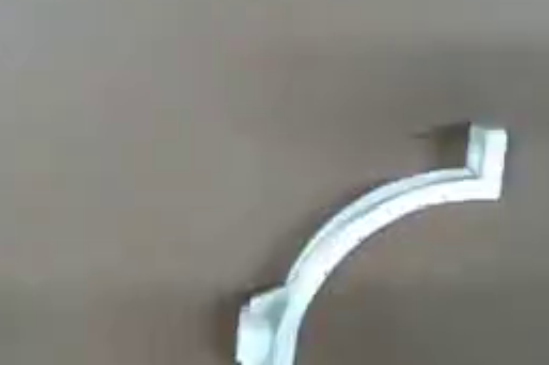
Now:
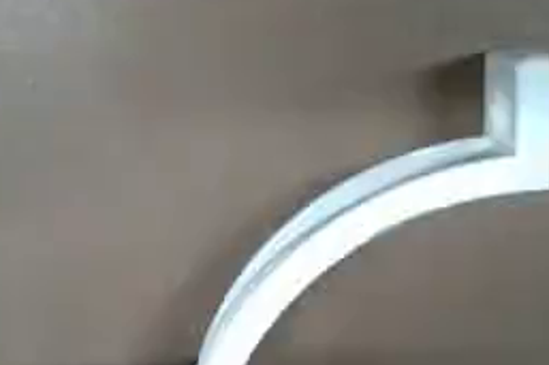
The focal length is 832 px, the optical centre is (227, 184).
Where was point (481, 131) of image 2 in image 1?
[464, 165]
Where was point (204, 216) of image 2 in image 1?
[314, 200]
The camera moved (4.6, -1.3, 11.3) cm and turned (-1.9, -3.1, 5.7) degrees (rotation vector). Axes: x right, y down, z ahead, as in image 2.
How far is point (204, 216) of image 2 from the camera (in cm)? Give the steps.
Same point in image 1: (314, 200)
Lens distortion: small
Corrected for the turn = (314, 200) rotated by (1.9, 3.1, -5.7) degrees = (360, 161)
Disparity in x = 360 − 204 = 156 px
Pixels from centre = 360 − 227 = 133 px
Depth = (focal length × move right − pixels from centre × move ahead) ÷ disparity = (832 × 4.6 − 133 × 11.3) ÷ 156 = (3827.2 − 1502.9) ÷ 156 = 2324.3 ÷ 156 = 14.9 cm
